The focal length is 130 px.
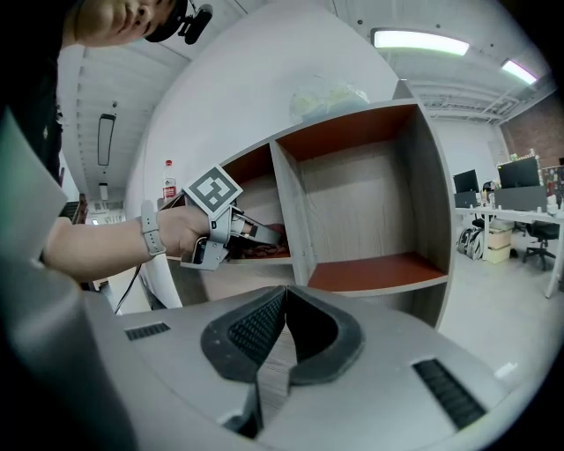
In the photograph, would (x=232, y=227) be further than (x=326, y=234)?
No

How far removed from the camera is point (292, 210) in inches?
8.97

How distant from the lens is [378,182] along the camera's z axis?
10.07 inches

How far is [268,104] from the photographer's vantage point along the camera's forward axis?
338 millimetres

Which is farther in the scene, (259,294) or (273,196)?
(273,196)

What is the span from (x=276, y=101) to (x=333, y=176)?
299 millimetres

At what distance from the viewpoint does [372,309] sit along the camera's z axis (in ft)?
0.199

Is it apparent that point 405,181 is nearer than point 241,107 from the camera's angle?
Yes

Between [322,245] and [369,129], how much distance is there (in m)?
0.272

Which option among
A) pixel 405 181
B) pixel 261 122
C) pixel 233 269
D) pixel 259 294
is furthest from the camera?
pixel 233 269

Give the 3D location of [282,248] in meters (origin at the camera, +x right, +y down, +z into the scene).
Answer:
(-0.006, 0.053, 0.260)

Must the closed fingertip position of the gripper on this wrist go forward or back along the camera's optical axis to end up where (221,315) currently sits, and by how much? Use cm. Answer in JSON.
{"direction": "back", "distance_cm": 4.8}

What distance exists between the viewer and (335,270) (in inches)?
10.55

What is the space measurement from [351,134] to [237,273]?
538 millimetres

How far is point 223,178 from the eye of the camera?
18.4cm

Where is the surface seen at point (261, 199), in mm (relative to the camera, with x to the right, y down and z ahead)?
(-71, -67, 388)

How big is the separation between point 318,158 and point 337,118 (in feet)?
0.466

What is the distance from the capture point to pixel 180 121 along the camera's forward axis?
565 millimetres

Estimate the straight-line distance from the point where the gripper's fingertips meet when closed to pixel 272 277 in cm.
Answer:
32.3

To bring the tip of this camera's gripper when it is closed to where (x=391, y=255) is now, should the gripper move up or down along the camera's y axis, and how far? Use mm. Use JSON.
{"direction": "down", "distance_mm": 23}

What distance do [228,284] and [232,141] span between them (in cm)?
55.1

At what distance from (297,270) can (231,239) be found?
5.00 inches

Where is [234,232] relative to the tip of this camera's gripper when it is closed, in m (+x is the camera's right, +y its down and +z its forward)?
(-0.074, -0.035, 0.100)

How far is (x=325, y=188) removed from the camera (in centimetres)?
30.9

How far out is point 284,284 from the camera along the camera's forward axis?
390mm

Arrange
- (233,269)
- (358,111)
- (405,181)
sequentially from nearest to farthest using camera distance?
(358,111) < (405,181) < (233,269)

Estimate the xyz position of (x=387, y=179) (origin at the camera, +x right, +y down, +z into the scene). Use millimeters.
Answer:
(226, -95, 246)
